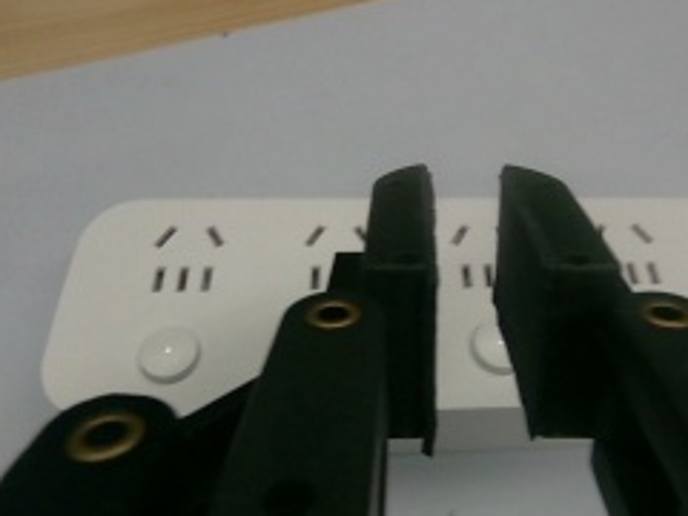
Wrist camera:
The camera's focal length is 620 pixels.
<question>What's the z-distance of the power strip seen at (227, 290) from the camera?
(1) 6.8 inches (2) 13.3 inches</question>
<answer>1</answer>
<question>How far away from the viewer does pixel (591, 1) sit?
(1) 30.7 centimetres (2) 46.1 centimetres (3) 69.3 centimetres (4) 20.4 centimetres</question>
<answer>1</answer>
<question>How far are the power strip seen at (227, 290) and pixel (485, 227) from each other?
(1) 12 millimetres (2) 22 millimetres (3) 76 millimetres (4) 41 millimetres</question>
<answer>3</answer>
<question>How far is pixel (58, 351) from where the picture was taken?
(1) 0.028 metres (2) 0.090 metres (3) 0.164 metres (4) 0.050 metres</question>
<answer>3</answer>
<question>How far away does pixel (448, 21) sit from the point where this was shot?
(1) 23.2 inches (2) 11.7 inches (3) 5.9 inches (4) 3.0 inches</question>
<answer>2</answer>
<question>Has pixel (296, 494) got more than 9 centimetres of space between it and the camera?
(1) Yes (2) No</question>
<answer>2</answer>
